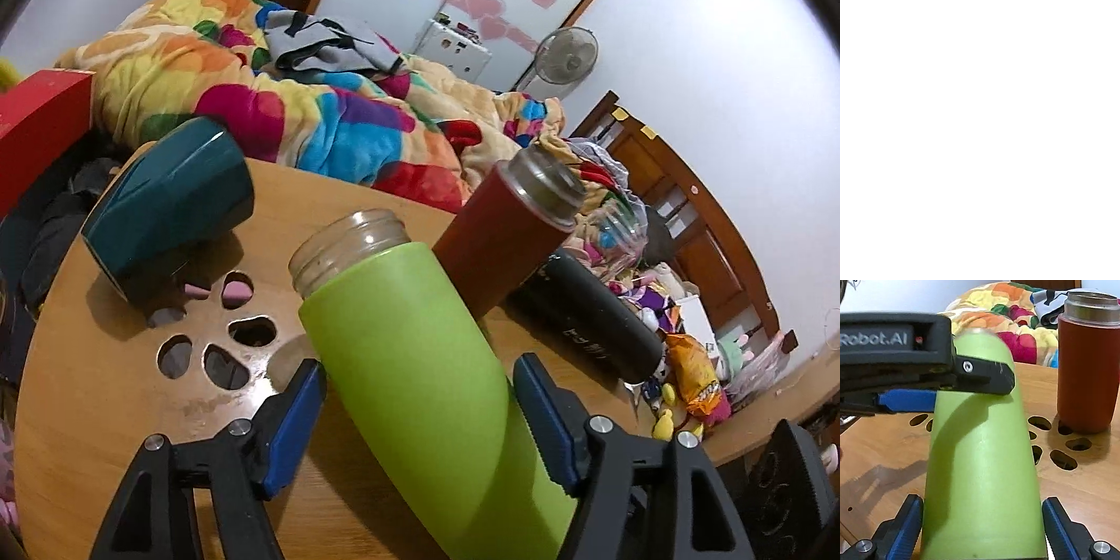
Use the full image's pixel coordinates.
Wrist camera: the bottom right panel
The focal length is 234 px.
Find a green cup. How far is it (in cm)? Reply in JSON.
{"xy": [981, 464], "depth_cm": 10.9}
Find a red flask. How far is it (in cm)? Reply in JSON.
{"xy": [1091, 373], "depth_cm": 17.0}
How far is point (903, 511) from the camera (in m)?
0.100
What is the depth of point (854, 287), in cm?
101.7
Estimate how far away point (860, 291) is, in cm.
106.5
